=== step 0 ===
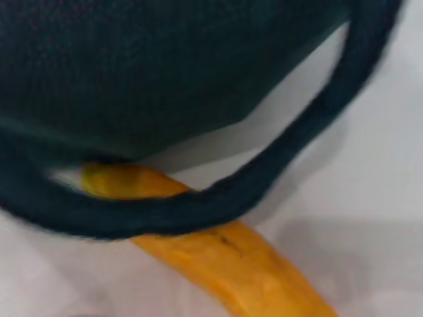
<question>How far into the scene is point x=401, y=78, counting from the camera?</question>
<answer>27.9 cm</answer>
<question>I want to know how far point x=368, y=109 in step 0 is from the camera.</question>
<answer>27.8 cm</answer>
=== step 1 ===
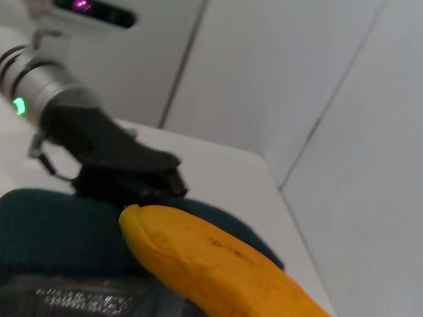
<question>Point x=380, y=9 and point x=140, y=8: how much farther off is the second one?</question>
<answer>76.1 cm</answer>
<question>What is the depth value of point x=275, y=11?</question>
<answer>87.4 cm</answer>
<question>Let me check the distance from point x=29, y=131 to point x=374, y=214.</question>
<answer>48.8 cm</answer>
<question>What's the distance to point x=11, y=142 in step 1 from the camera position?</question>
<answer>62.3 cm</answer>
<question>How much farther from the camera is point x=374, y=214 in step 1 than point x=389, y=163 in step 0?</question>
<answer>27.5 cm</answer>
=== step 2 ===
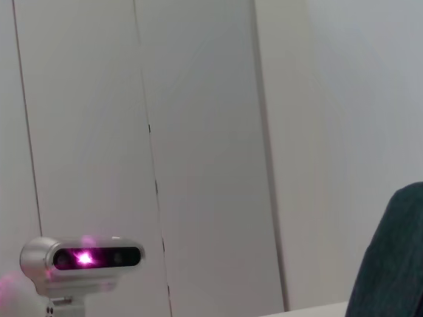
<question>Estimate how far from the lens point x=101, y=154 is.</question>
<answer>138.8 cm</answer>
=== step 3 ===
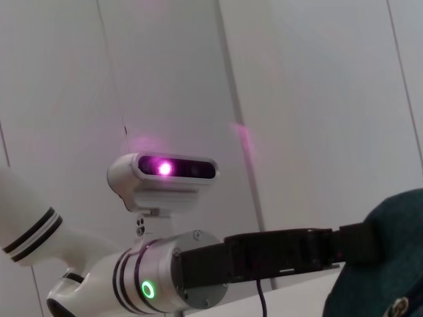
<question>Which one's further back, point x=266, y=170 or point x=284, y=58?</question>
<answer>point x=266, y=170</answer>
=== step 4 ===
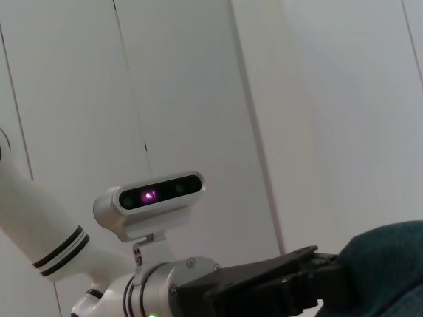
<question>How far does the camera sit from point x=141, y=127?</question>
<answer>144.7 cm</answer>
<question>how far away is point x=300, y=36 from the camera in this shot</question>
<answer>101.4 cm</answer>
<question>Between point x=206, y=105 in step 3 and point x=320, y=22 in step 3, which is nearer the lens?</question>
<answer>point x=320, y=22 in step 3</answer>
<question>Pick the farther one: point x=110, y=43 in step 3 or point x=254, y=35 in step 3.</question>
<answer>point x=110, y=43 in step 3</answer>
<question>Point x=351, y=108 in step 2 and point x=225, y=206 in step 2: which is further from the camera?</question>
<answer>point x=225, y=206 in step 2</answer>
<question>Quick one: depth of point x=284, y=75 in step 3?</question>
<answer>105.1 cm</answer>
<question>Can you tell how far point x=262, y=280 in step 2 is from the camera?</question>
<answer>141.7 cm</answer>
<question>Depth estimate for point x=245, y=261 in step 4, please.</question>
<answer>145.2 cm</answer>
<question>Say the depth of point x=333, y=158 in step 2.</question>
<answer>96.7 cm</answer>
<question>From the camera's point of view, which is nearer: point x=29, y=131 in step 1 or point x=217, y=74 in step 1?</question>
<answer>point x=29, y=131 in step 1</answer>
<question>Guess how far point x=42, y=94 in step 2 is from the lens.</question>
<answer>138.0 cm</answer>
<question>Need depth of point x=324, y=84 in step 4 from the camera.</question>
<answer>95.5 cm</answer>
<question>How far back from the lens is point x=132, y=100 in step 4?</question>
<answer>144.9 cm</answer>
